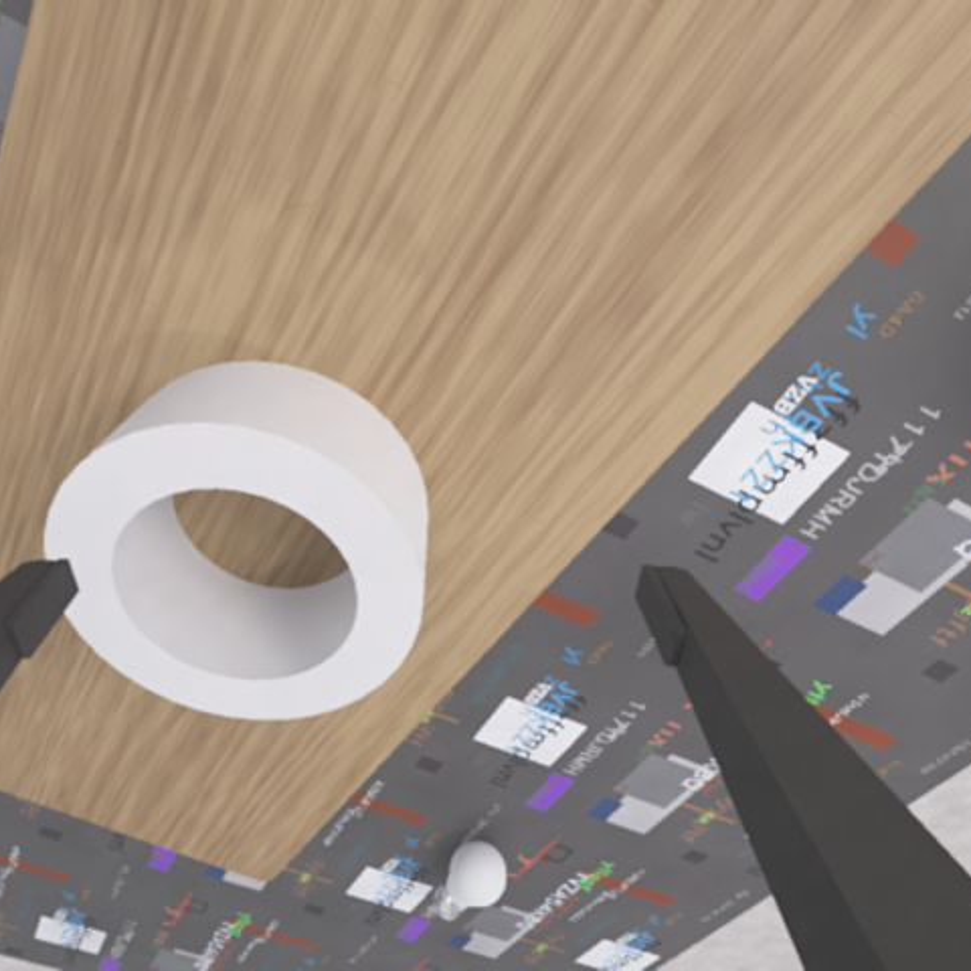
- tool-frame move to the bulb: Right 1.4 in, down 10.6 in, forward 3.6 in.
- gripper-frame in-plane fingertip move to the roll of tape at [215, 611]: Left 2.6 in, down 3.7 in.
- pixel [506, 676] alignment move from the gripper axis: Right 1.9 in, down 5.8 in.
- pixel [832, 90] lateral offset relative to the gripper: Right 4.6 in.
- pixel [203, 583] left-right offset relative to the gripper: Left 2.9 in.
